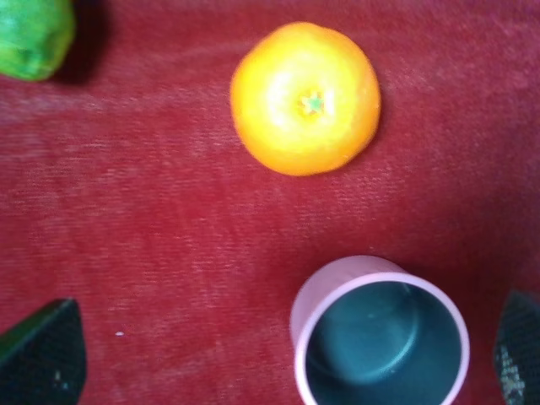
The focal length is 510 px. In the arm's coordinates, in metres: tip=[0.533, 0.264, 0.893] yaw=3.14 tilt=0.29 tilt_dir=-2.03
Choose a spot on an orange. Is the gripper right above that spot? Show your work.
Orange: pixel (306, 94)
Going straight down, the gripper lands at: (240, 215)
Error right in the picture ≈ 0.029 m
Error up in the picture ≈ 0.064 m
Picture right, in the arm's axes = (cos(yaw), sin(yaw)) = (cos(3.14), sin(3.14)) = (-1.000, 0.002)
Picture up, in the arm's axes = (-sin(yaw), cos(yaw)) = (-0.002, -1.000)
Move = error right × picture right + error up × picture up = 0.029 × (-1.000, 0.002) + 0.064 × (-0.002, -1.000) = (-0.029, -0.064) m
Target = tip + move = (0.533, 0.264) + (-0.029, -0.064) = (0.504, 0.200) m
Length of the move = √((-0.029)² + (-0.064)²) = 0.070 m
Lined up (within 0.02 m)? 0.070 ≥ 0.02, so no
